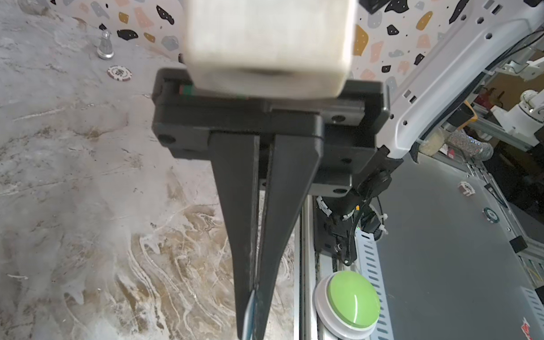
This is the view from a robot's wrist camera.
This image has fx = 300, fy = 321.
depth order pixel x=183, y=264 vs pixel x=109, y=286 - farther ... pixel x=183, y=264
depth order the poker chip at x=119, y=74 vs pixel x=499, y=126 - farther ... pixel x=499, y=126
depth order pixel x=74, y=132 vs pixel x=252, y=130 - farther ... pixel x=74, y=132
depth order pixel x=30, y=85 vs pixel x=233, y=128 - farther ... pixel x=30, y=85
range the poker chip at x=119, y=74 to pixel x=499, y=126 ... 122 centimetres
